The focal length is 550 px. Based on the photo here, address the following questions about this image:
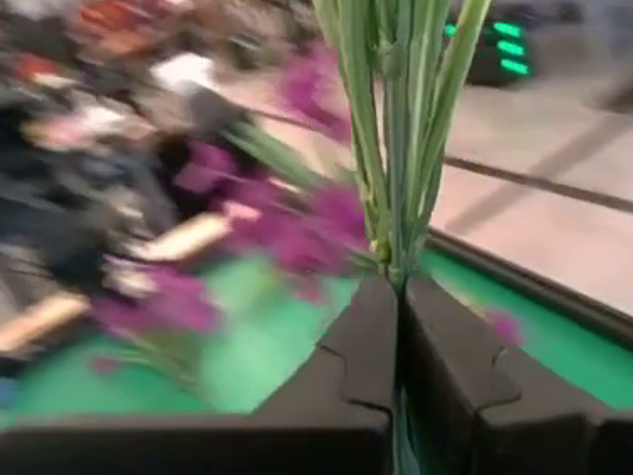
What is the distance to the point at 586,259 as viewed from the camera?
5.679 feet

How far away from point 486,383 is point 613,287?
1759 mm

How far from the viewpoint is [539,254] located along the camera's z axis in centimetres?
183.4

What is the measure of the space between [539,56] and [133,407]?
3.562m

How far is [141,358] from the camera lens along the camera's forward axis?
64.3 cm

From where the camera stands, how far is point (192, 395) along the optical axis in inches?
21.91

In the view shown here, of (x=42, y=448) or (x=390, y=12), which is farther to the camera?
(x=390, y=12)

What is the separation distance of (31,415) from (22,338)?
159 millimetres

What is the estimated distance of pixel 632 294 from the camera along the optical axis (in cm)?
154.5

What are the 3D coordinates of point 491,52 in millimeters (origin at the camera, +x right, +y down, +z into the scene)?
(1091, -1153, 3278)

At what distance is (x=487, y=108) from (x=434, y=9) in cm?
320.1

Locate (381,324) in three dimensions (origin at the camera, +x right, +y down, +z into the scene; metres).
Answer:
(0.010, 0.013, 0.080)

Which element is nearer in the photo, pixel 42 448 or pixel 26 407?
pixel 42 448

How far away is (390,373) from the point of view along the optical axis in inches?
2.66

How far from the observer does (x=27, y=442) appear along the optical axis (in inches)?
1.39

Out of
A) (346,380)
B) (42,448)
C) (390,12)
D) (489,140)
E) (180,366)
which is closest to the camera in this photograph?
(42,448)

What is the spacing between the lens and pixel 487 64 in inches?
132.06

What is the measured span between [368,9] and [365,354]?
6.4 cm

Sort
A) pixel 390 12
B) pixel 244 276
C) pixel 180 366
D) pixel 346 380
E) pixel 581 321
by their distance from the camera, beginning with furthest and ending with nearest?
pixel 244 276, pixel 180 366, pixel 581 321, pixel 390 12, pixel 346 380

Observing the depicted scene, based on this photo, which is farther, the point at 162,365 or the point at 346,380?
the point at 162,365

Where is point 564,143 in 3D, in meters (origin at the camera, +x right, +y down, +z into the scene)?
(1.131, -0.429, 2.395)

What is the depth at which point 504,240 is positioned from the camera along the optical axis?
6.456ft
